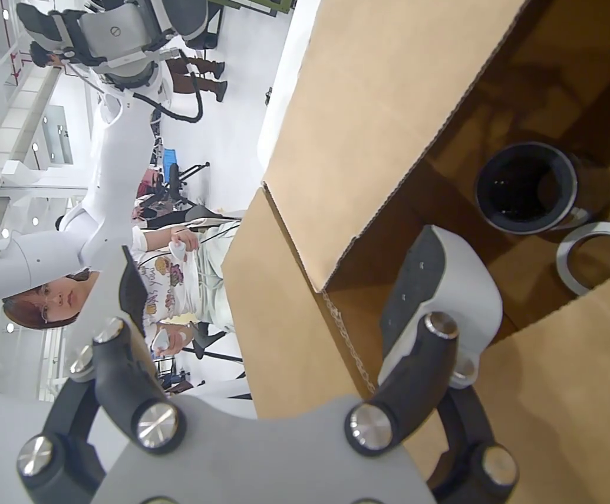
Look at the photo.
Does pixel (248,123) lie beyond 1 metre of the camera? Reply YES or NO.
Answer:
YES.
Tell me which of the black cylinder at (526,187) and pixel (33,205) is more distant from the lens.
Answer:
Pixel (33,205).
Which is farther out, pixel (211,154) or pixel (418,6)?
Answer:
Pixel (211,154).
